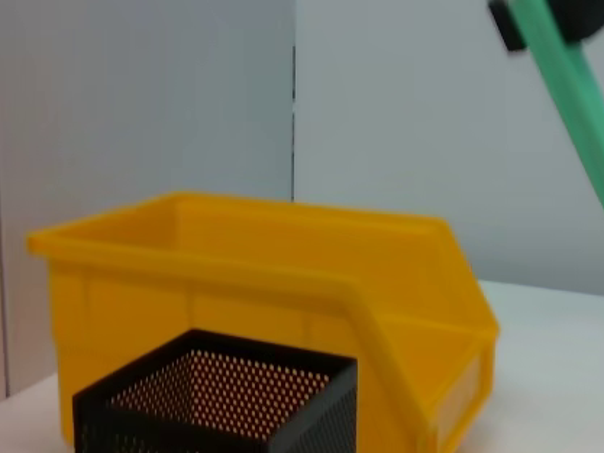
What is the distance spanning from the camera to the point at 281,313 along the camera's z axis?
40.2cm

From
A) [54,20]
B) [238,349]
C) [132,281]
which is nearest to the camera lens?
[238,349]

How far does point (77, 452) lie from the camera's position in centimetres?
29.0

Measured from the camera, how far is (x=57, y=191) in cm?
57.7

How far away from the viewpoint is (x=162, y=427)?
0.892ft

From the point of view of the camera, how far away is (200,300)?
0.42 metres

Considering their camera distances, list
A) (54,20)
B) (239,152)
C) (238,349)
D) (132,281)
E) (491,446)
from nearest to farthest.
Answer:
(238,349)
(132,281)
(491,446)
(54,20)
(239,152)

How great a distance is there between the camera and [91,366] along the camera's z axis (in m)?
0.46

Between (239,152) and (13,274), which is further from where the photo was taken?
(239,152)

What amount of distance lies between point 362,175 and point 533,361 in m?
0.33

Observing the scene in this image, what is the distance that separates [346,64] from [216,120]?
0.587 ft

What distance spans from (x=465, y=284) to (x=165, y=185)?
11.22 inches

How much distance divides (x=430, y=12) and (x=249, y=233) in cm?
38.6

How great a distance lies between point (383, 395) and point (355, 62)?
1.737ft

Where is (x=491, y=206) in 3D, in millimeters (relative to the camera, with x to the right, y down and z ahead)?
(185, -20, 860)

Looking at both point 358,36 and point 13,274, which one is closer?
point 13,274

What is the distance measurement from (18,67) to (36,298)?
14.7cm

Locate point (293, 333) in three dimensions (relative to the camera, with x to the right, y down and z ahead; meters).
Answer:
(-0.004, 0.049, 0.402)

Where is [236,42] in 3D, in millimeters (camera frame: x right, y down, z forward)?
(-57, -162, 770)

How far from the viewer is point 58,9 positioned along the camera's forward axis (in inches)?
22.21

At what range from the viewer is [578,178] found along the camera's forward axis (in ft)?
2.73

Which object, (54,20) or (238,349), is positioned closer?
(238,349)

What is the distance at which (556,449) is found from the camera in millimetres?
490
